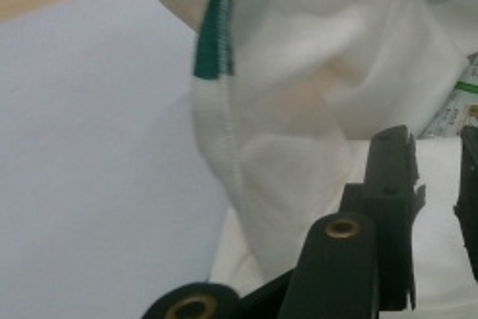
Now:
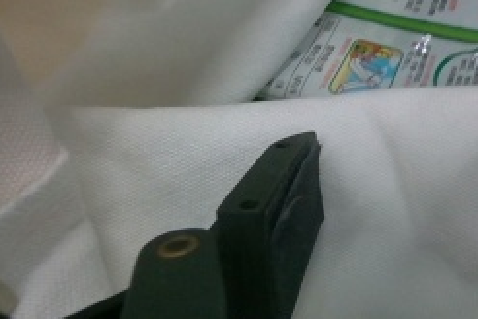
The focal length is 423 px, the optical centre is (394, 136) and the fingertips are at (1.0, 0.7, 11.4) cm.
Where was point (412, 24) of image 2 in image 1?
out of view
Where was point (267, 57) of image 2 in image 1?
[423, 116]
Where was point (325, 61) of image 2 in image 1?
[454, 118]
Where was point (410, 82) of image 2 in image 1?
out of view
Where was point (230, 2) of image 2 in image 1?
[400, 84]
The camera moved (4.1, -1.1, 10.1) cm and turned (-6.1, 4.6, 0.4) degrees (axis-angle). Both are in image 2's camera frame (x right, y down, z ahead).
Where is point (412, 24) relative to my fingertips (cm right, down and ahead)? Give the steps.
Match in image 1: out of view, so can't triangulate
Estimated depth ≈ 16.4 cm
Right of the camera = (x − centre x) × depth / focal length = (412 − 394) × 16.4 / 423 = 0.7 cm
Down from the camera = (y − centre y) × depth / focal length = (24 − 136) × 16.4 / 423 = -4.3 cm
Offset = (right, down, depth) − fingertips = (0.7, -4.3, 16.4) − (1.0, 0.7, 11.4) = (-0.3, -5.0, 5.0) cm
Between the fingers? no
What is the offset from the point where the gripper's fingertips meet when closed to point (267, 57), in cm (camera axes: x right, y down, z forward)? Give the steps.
Match in image 1: (423, 116)
Lens distortion: small
Corrected for the turn = (423, 116) rotated by (6.1, -4.6, -0.4) degrees = (389, 70)
Parallax in x = 389 − 267 = 122 px
Pixels from centre = 389 − 394 = -5 px
Depth = (focal length × move right − pixels from centre × move ahead) / parallax = (423 × 4.1 − (-5) × 10.1) / 122 = (1734.3 − (-50.5)) / 122 = 1784.8 / 122 = 14.6 cm
Right of the camera = (x − centre x) × depth / focal length = (267 − 394) × 14.6 / 423 = -4.4 cm
Down from the camera = (y − centre y) × depth / focal length = (57 − 136) × 14.6 / 423 = -2.7 cm
Offset = (right, down, depth) − fingertips = (-4.4, -2.7, 14.6) − (1.0, 0.7, 11.4) = (-5.4, -3.4, 3.2) cm
Between the fingers? no
